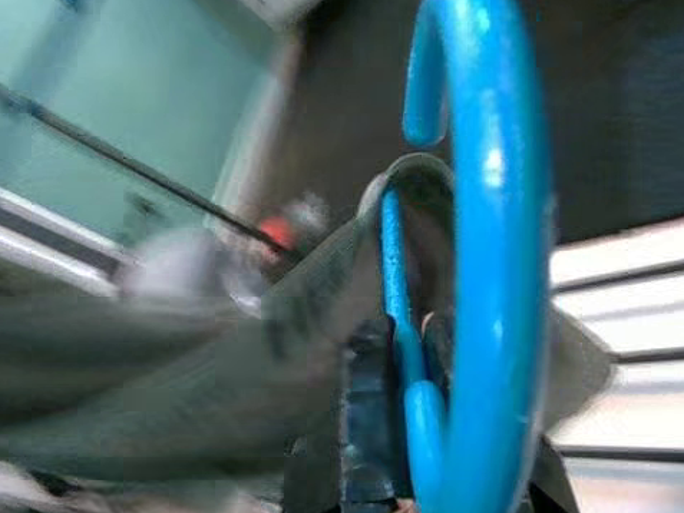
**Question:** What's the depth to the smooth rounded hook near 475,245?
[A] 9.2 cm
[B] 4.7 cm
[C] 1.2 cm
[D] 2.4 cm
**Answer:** [B] 4.7 cm

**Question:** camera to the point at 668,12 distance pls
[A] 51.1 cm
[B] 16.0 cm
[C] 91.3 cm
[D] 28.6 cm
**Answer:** [C] 91.3 cm

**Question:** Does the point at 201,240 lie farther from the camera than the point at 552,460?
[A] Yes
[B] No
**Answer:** [A] Yes

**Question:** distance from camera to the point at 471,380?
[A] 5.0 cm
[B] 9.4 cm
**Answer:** [A] 5.0 cm

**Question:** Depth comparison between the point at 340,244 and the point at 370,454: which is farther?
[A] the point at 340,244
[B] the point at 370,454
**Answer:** [A] the point at 340,244

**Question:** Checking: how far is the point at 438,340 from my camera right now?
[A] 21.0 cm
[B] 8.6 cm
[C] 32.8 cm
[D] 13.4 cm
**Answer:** [B] 8.6 cm

